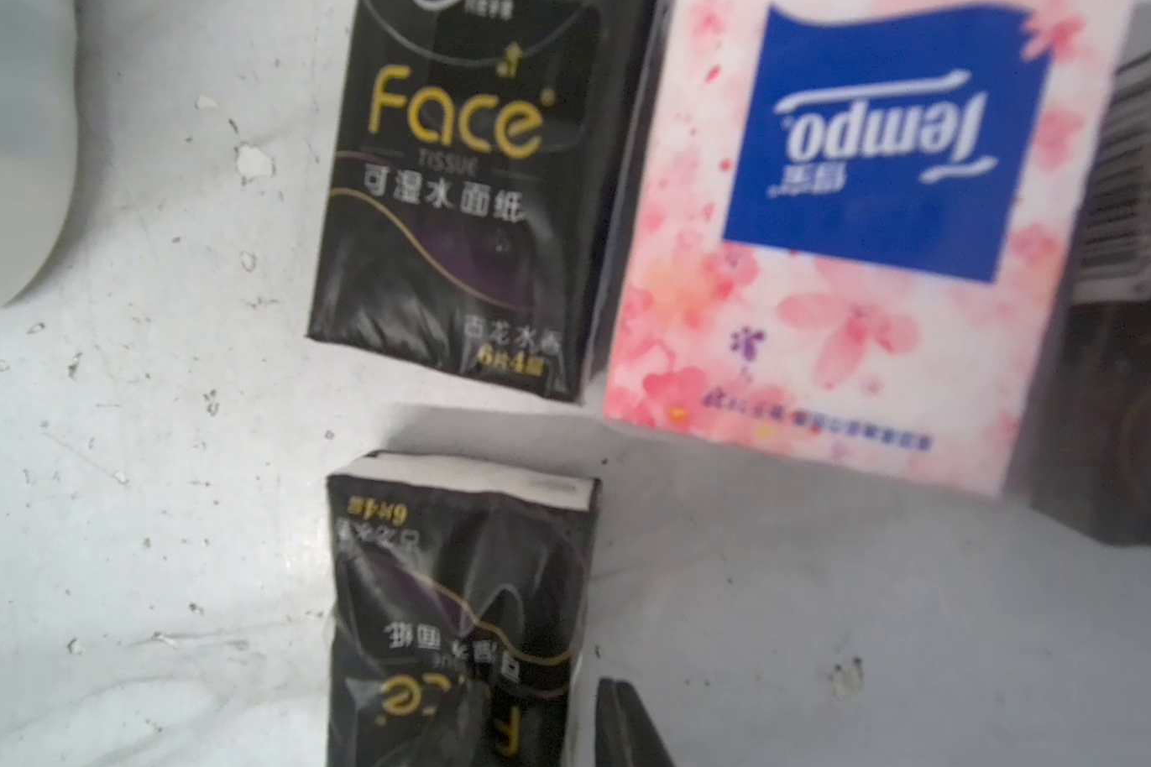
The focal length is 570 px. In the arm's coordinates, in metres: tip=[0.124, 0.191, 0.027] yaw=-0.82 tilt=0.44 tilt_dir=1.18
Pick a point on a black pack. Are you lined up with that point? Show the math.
Black pack: at (455, 587)
Spot straight below the gripper: (548, 715)
Gap right in the picture ≈ -0.015 m
Gap up in the picture ≈ 0.022 m
Picture right, in the arm's axes = (cos(yaw), sin(yaw)) = (cos(-0.82), sin(-0.82)) = (0.682, -0.731)
Picture up, in the arm's axes = (-sin(yaw), cos(yaw)) = (0.731, 0.682)
Move = gap right × picture right + gap up × picture up = -0.015 × (0.682, -0.731) + 0.022 × (0.731, 0.682) = (0.006, 0.026) m
Target = tip + move = (0.124, 0.191) + (0.006, 0.026) = (0.130, 0.217) m
Length of the move = √(0.006² + 0.026²) = 0.027 m
Lined up (within 0.02 m)? 0.027 ≥ 0.02, so no
